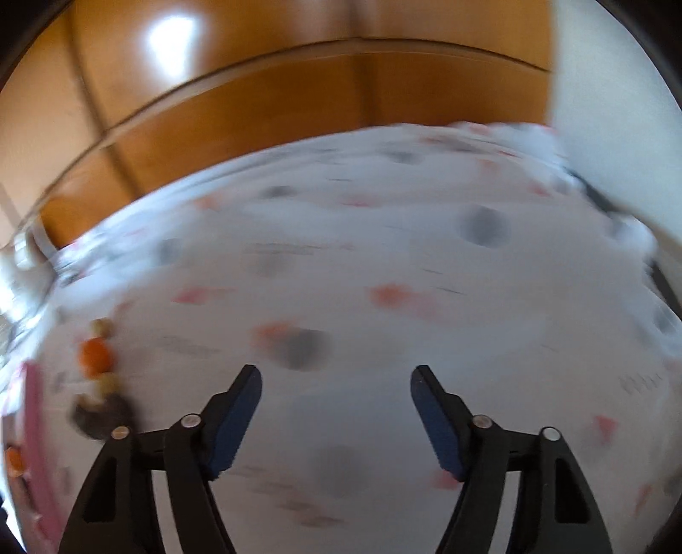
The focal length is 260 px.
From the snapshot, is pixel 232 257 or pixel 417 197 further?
pixel 232 257

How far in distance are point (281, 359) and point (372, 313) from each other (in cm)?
6.6

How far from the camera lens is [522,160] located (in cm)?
23.2

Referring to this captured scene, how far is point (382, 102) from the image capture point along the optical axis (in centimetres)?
29.1

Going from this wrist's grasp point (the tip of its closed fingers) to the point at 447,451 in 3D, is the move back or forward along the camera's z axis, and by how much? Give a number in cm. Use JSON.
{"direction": "back", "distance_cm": 6.1}

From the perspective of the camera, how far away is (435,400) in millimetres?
83

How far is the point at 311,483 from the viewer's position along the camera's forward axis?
11.3 cm

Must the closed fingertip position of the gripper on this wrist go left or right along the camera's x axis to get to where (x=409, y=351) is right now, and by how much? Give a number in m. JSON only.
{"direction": "right", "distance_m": 0.043}

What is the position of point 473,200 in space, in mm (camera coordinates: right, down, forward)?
(103, -71, 166)

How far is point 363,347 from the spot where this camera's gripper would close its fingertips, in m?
0.033

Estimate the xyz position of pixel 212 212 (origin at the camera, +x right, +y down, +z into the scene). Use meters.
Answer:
(-0.129, -0.088, 0.245)

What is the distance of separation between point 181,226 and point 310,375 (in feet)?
0.717

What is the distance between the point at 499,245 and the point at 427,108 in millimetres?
273

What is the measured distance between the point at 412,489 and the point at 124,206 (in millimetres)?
522

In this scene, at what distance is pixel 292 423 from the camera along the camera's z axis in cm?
13.4

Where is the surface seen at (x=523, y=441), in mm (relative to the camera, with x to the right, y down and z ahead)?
(63, 48, 60)

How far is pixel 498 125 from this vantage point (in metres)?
0.244

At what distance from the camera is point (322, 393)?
14.3 cm

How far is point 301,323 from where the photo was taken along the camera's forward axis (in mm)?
175

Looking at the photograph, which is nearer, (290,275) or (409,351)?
(409,351)

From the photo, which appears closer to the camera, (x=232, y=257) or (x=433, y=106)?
(x=232, y=257)

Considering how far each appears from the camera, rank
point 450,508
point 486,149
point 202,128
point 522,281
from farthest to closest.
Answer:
point 202,128
point 486,149
point 522,281
point 450,508

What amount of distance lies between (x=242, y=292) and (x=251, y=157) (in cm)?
22.6

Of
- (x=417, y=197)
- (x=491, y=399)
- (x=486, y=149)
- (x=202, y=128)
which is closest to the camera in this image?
(x=491, y=399)

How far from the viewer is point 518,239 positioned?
6.31 inches

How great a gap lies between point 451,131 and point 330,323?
0.319 meters

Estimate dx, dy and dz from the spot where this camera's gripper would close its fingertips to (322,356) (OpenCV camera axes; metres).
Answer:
(-0.008, 0.000, 0.028)
